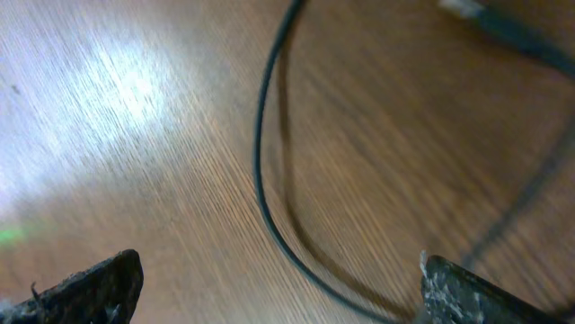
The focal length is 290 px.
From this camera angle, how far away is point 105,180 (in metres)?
0.186

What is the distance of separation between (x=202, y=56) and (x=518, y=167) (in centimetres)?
16.5

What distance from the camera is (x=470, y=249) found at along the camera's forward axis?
125 mm

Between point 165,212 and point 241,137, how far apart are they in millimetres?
65

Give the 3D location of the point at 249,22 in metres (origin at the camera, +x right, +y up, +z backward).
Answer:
(-0.020, 0.076, -0.159)

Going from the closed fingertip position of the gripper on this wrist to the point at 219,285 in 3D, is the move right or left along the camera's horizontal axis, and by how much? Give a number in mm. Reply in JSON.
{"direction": "left", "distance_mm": 36}

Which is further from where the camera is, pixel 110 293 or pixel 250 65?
pixel 250 65

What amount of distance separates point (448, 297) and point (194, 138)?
140mm

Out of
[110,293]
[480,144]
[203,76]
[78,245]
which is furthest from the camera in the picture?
[78,245]

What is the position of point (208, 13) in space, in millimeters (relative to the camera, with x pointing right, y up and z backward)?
(-44, 85, -167)

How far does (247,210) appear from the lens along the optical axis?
156 millimetres

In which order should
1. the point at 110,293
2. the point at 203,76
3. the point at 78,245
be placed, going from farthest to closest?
the point at 78,245 > the point at 203,76 > the point at 110,293

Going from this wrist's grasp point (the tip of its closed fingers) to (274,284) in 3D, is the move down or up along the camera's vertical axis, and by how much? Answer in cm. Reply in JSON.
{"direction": "down", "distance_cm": 2.9}

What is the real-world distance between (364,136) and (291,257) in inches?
2.78

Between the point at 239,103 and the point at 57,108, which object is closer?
the point at 239,103

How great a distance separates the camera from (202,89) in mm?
167

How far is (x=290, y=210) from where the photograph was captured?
15.0cm

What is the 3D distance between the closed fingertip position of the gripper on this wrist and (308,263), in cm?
5.5

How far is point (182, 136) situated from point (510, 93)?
163 mm

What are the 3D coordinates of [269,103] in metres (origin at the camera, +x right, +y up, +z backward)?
(-0.008, 0.031, -0.155)

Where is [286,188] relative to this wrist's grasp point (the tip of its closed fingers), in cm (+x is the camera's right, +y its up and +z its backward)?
(0.1, 2.1, -5.6)

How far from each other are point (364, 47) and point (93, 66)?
6.82 inches

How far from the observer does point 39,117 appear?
0.674ft

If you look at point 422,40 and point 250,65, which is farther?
point 250,65

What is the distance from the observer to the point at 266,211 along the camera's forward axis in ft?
0.501

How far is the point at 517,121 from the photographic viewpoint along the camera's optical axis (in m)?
0.121

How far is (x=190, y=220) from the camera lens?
0.167 metres
